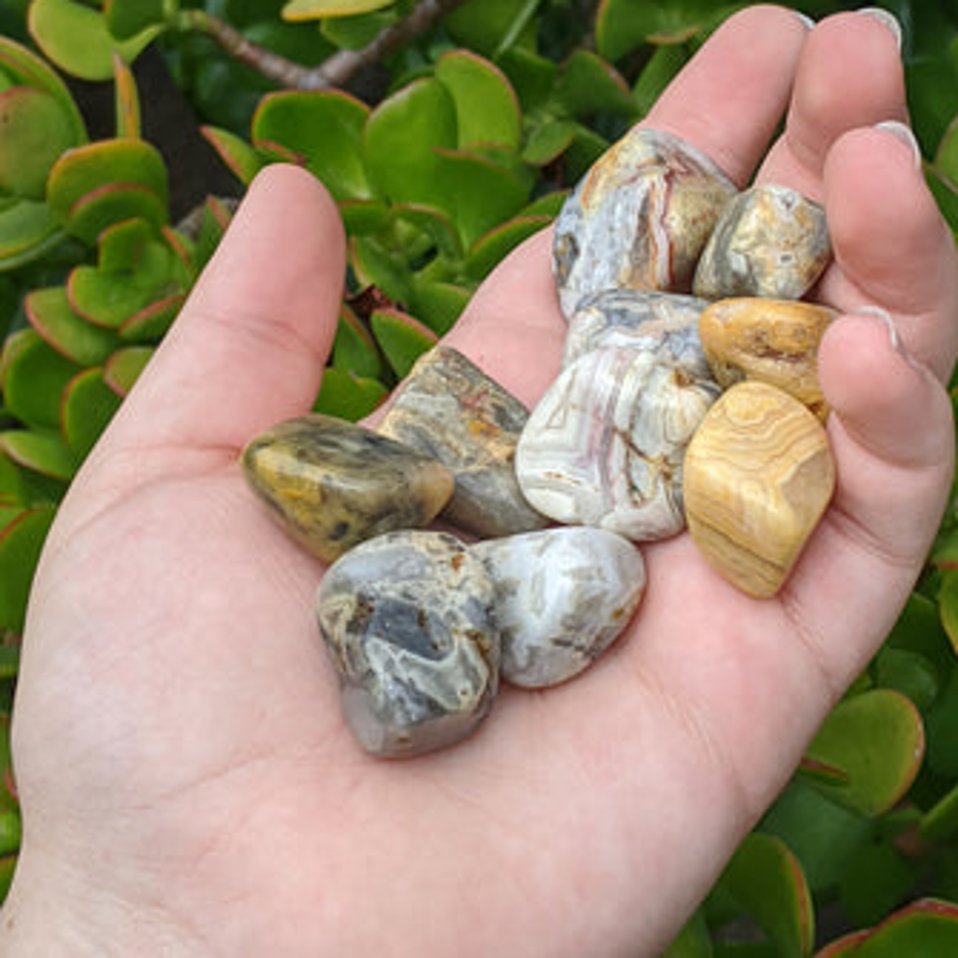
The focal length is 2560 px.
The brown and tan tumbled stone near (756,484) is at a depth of 284 mm.
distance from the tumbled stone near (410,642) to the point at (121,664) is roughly 33 mm
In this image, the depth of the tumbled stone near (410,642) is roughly 284 mm.
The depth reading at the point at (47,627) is 294 mm.
